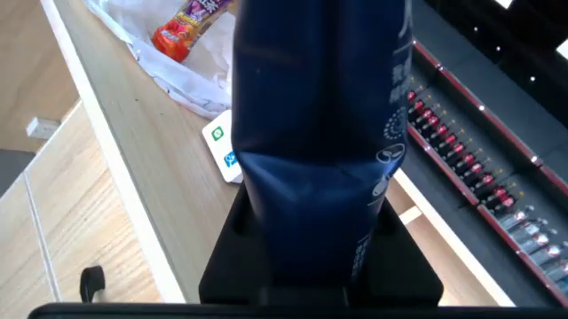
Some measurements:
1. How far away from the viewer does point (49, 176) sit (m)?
0.33 meters.
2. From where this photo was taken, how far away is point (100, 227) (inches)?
11 inches.
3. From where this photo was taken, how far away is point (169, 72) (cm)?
41 centimeters.
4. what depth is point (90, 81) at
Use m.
0.31 meters.
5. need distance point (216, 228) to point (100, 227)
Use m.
0.11 meters.
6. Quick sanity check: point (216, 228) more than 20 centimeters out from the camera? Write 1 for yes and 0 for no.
1
